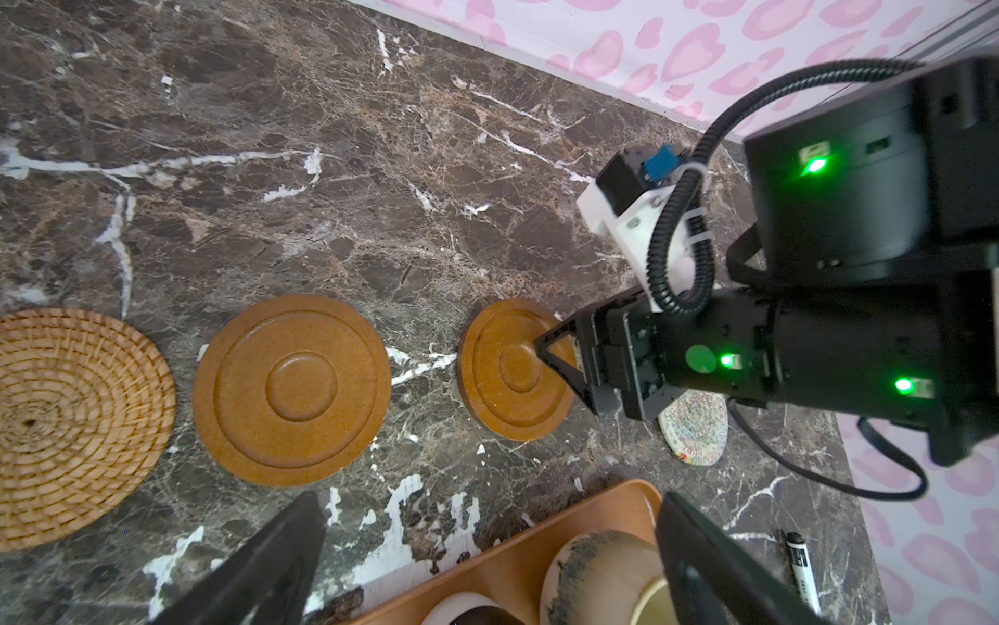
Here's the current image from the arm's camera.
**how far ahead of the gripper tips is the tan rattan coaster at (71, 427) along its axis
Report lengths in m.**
0.073 m

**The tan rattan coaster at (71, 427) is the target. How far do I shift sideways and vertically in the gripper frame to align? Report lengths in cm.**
left: 20.7 cm, down: 4.0 cm

